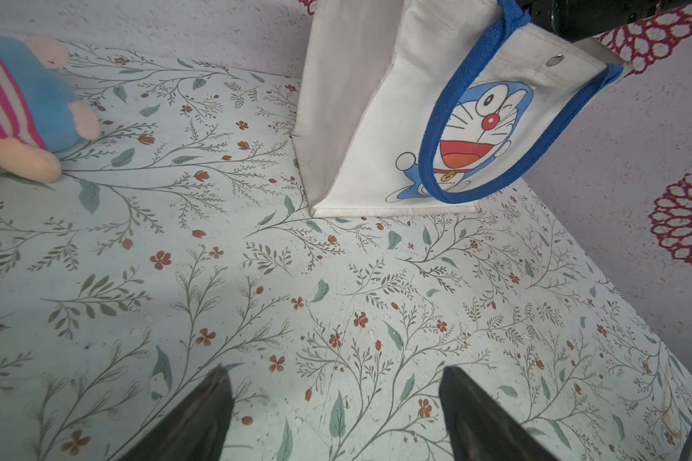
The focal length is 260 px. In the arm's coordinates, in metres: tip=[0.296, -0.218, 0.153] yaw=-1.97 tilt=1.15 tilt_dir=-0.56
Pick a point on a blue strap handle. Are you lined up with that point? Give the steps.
Blue strap handle: pixel (515, 18)
Spot straight below the gripper: (280, 417)
Gap right in the picture ≈ 0.092 m
Gap up in the picture ≈ 0.195 m
Picture right, in the arm's axes = (cos(yaw), sin(yaw)) = (cos(-1.97), sin(-1.97)) = (-0.389, -0.921)
Picture up, in the arm's axes = (-sin(yaw), cos(yaw)) = (0.921, -0.389)
Move = gap right × picture right + gap up × picture up = 0.092 × (-0.389, -0.921) + 0.195 × (0.921, -0.389) = (0.144, -0.161) m
Target = tip + move = (0.296, -0.218) + (0.144, -0.161) = (0.440, -0.379) m
Length of the move = √(0.144² + (-0.161)²) = 0.216 m
Lined up (within 0.02 m)? 0.216 ≥ 0.02, so no
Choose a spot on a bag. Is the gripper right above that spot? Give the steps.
Bag: pixel (442, 92)
Spot straight below the gripper: (280, 417)
Gap right in the picture ≈ 0.078 m
Gap up in the picture ≈ 0.203 m
Picture right, in the arm's axes = (cos(yaw), sin(yaw)) = (cos(-1.97), sin(-1.97)) = (-0.389, -0.921)
Picture up, in the arm's axes = (-sin(yaw), cos(yaw)) = (0.921, -0.389)
Move = gap right × picture right + gap up × picture up = 0.078 × (-0.389, -0.921) + 0.203 × (0.921, -0.389) = (0.157, -0.151) m
Target = tip + move = (0.296, -0.218) + (0.157, -0.151) = (0.453, -0.369) m
Length of the move = √(0.157² + (-0.151)²) = 0.218 m
Lined up (within 0.02 m)? 0.218 ≥ 0.02, so no
